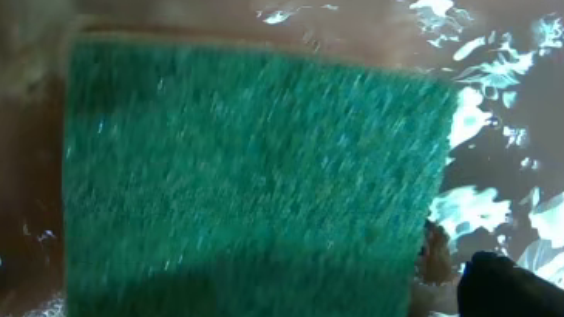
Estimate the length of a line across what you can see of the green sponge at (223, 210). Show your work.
Actual span ≈ 6.7 cm
Opposite edges: (63, 203), (424, 221)
Span in the image = sqrt((424 - 63)^2 + (221 - 203)^2) = 361 px
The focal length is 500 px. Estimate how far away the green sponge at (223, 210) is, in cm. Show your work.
Distance from the camera = focal length * actual span / span in the image = 500 * 6.7 / 361 = 9.3 cm
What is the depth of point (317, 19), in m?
0.09
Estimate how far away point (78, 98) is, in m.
0.09
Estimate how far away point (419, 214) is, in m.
0.09
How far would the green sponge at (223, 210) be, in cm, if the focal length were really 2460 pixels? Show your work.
Distance from the camera = focal length * actual span / span in the image = 2460 * 6.7 / 361 = 45.7 cm
